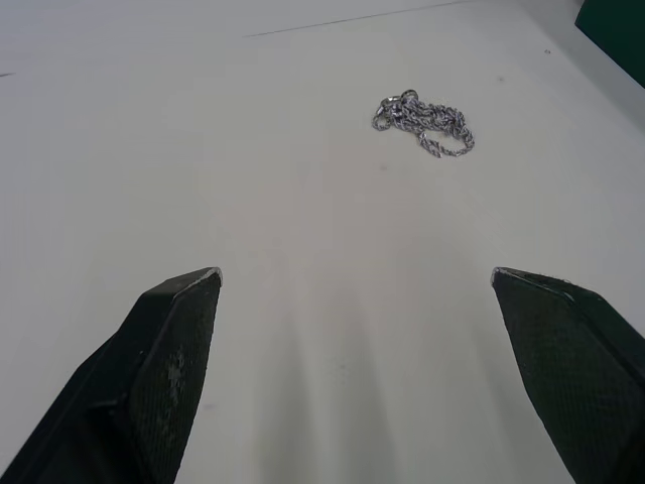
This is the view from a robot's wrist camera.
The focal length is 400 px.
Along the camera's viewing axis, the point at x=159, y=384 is 2.5 inches out.
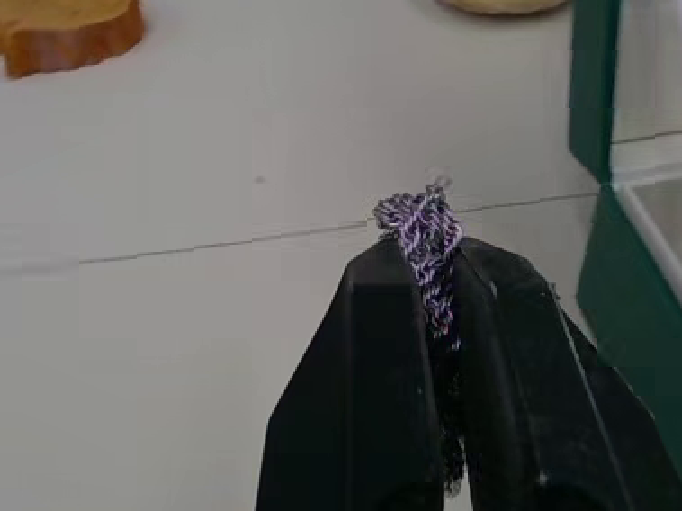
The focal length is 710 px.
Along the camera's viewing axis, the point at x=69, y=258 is 11.8 inches out.
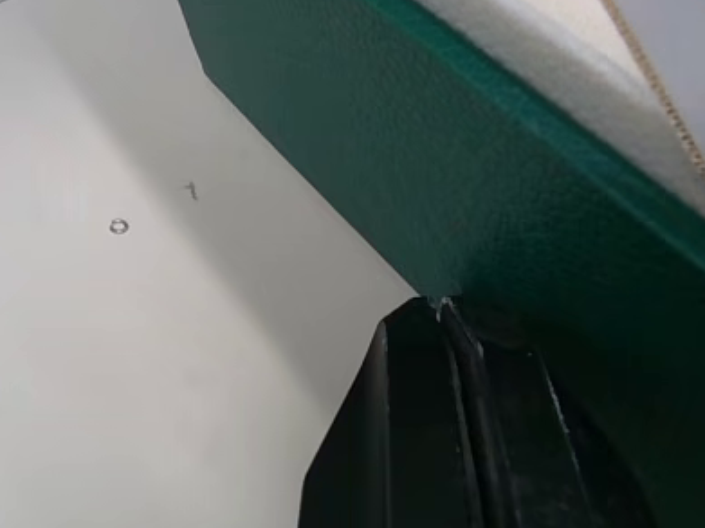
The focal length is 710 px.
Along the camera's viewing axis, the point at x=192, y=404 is 4.4 inches out.
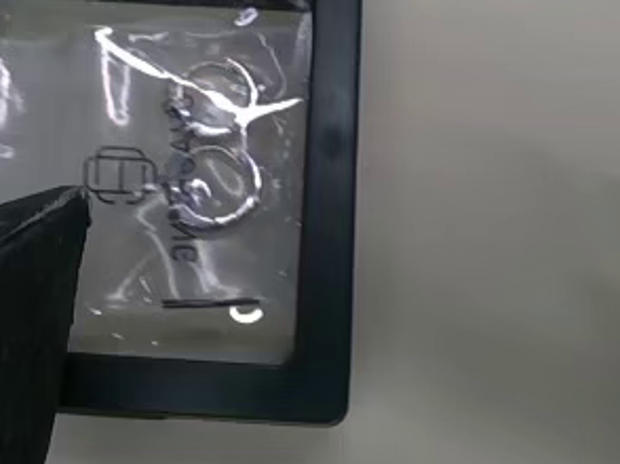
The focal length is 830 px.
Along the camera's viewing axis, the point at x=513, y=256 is 4.3 inches out.
